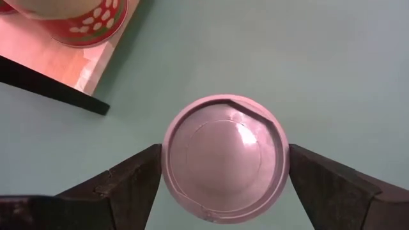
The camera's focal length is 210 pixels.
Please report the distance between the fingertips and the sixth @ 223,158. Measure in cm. Approximately 1.7 centimetres.
